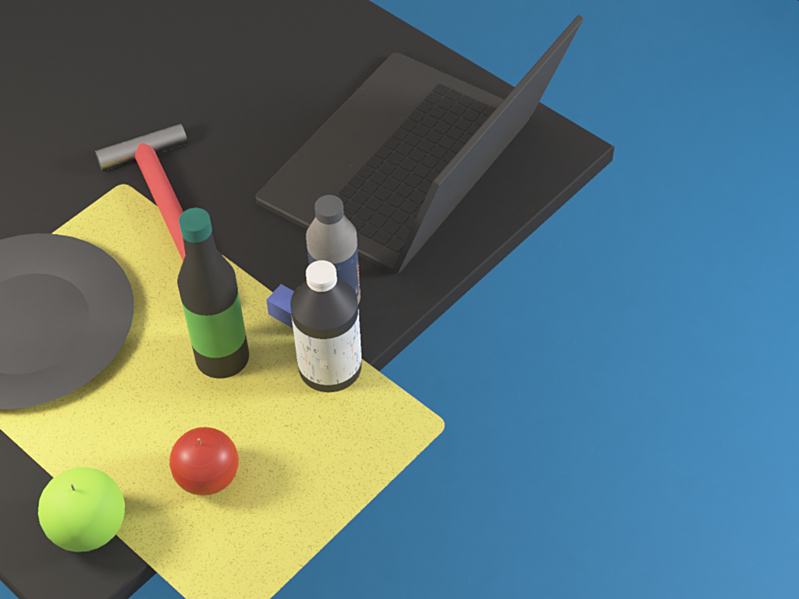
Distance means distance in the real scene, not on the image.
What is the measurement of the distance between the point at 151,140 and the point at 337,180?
0.24 m

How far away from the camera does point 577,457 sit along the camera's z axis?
86.92 inches

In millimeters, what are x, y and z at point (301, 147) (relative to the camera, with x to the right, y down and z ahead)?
(-122, -191, 1686)

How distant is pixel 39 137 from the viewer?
170.2 cm

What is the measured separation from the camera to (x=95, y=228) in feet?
5.28

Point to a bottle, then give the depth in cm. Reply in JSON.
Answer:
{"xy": [326, 330], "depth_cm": 137.0}

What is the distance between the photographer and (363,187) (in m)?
1.62

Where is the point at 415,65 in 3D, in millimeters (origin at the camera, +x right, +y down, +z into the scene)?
(21, -304, 1755)

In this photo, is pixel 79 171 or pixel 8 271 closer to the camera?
pixel 8 271

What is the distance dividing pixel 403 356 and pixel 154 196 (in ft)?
2.66

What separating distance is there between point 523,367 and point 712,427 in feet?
1.08

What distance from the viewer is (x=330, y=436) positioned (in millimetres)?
1427

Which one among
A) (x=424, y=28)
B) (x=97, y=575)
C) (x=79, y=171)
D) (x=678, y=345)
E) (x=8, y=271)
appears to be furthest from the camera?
(x=424, y=28)

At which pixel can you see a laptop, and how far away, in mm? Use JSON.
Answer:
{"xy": [406, 152], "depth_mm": 1659}

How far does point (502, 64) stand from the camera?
9.120 feet

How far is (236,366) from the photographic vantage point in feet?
4.81

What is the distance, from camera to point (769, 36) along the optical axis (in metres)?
2.82

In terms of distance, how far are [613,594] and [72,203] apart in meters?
1.01

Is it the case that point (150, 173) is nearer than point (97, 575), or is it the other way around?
point (97, 575)
